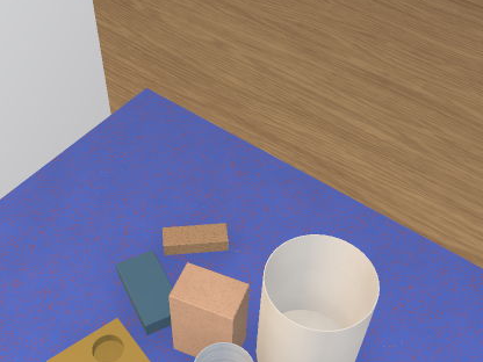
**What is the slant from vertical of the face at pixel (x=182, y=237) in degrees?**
90

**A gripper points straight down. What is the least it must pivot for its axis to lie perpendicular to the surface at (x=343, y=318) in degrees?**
89

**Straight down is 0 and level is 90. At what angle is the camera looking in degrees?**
42

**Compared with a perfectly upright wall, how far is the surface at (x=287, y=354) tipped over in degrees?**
0

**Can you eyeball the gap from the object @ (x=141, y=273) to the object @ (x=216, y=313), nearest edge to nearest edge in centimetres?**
0.4

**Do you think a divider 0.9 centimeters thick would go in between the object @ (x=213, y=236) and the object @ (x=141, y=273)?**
yep

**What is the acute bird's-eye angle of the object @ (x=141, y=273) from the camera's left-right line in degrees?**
62

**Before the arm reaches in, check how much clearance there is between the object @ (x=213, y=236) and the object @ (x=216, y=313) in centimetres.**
9.0

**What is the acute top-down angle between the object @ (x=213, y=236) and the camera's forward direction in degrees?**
81

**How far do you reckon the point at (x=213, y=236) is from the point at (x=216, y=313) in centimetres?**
18.6

